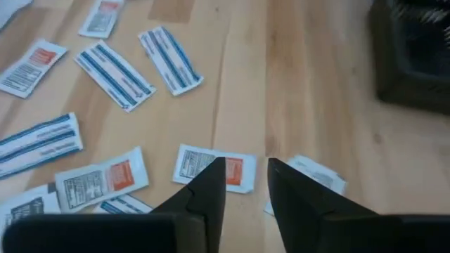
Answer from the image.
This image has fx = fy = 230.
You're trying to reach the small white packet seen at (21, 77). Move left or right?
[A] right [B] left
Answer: [B]
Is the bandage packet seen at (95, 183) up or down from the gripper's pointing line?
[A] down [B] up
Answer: [A]
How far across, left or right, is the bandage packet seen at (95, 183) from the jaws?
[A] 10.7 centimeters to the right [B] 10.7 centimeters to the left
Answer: [B]
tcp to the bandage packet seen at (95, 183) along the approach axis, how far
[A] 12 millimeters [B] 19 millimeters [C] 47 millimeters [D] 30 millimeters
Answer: [C]
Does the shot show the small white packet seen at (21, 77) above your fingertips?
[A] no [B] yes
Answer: [B]
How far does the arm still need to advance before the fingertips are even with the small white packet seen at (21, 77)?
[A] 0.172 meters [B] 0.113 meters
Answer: [B]
